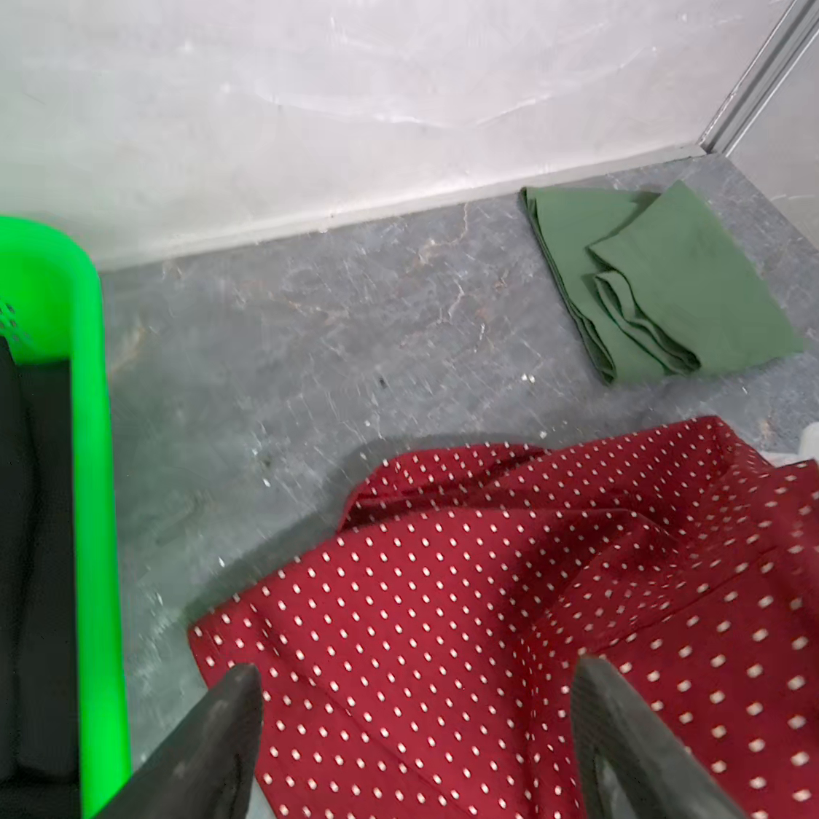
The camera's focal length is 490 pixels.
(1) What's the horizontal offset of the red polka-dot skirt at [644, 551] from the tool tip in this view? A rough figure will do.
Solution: right: 14cm
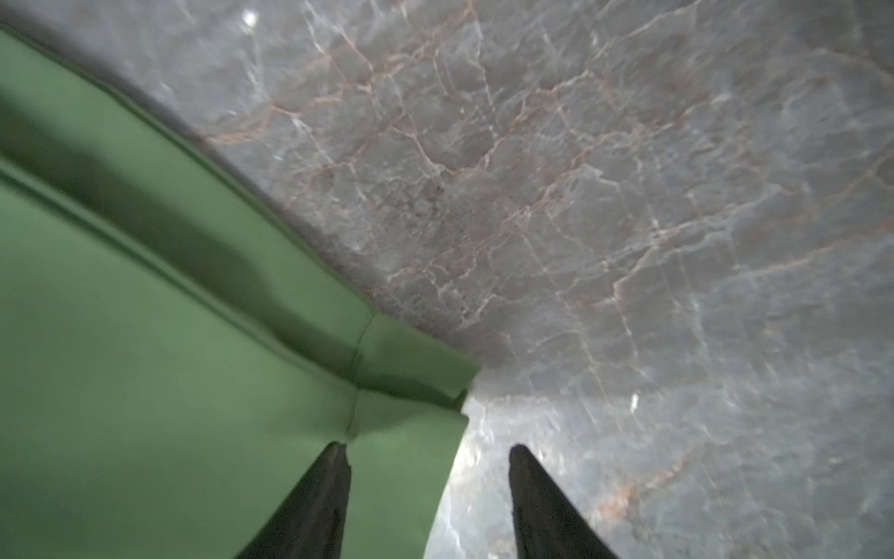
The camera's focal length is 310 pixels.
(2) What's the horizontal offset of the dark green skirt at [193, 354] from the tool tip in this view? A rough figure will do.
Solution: left: 8cm
